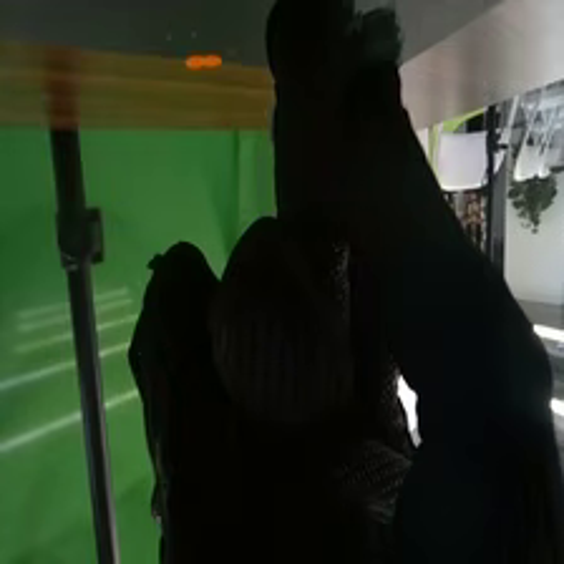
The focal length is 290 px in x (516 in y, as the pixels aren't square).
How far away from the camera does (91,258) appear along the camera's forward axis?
27.6 centimetres

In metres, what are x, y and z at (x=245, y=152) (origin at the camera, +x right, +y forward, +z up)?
(-0.180, 1.307, 0.330)

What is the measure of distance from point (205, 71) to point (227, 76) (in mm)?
19

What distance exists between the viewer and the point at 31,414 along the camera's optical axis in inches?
35.92

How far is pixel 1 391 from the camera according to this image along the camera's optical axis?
87.1cm

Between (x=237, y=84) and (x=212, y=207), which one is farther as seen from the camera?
(x=212, y=207)

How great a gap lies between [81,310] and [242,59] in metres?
0.21

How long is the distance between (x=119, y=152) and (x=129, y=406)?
532 millimetres

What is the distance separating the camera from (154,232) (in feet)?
3.60

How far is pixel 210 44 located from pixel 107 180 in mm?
1024

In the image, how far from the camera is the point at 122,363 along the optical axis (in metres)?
1.05

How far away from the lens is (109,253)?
1012mm

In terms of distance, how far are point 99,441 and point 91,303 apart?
0.08 meters

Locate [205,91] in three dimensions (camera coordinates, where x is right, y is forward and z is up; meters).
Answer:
(-0.064, 0.230, 0.086)

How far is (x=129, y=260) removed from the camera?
3.446ft

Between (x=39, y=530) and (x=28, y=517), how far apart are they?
4.0 cm

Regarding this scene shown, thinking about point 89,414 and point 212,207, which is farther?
point 212,207

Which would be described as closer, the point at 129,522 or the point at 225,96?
the point at 225,96

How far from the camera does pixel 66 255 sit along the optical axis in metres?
0.26

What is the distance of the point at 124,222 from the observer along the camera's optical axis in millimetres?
1037

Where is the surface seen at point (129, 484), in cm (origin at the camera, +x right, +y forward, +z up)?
(-59.6, 108.4, -44.2)
